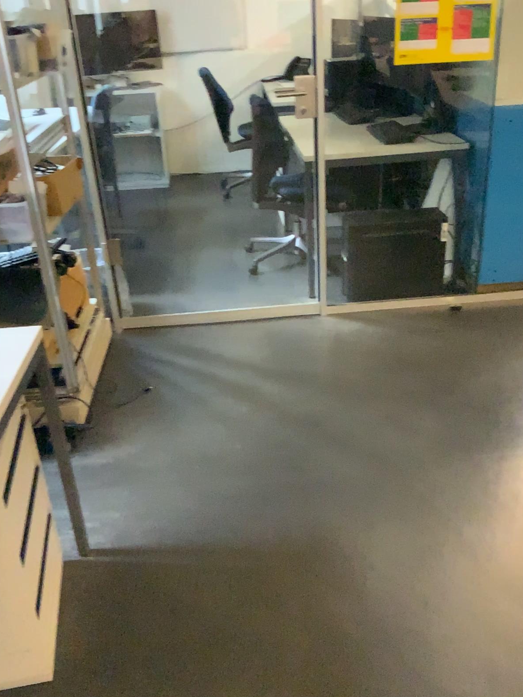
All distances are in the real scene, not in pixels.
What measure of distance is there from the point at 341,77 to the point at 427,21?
1362 millimetres

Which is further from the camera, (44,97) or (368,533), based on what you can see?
(44,97)

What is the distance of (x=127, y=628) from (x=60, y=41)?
2.00 meters

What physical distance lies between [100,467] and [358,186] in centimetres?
247

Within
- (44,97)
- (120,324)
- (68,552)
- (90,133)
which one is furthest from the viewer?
(120,324)

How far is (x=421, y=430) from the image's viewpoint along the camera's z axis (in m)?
2.52

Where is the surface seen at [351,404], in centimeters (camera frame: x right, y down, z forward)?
(35, 22, 271)

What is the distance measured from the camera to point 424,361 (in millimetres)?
2976

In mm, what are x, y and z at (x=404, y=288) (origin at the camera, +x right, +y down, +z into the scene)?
(717, -300, 3508)

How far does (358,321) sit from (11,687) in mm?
2213

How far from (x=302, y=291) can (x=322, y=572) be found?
6.59 feet

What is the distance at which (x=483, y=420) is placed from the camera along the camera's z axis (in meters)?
2.55

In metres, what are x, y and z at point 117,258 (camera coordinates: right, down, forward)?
(-0.80, -0.50, 3.93)

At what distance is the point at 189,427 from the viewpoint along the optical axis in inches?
104

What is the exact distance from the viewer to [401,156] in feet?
11.5

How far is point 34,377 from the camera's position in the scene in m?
1.81

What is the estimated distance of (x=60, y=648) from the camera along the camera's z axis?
1.76m

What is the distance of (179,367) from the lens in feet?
10.0

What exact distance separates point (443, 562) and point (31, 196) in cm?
175

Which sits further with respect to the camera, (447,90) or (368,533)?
(447,90)

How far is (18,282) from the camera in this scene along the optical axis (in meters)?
2.77

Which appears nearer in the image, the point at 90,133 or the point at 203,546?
the point at 203,546

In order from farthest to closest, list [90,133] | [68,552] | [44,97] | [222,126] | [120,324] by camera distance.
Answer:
[222,126]
[120,324]
[90,133]
[44,97]
[68,552]
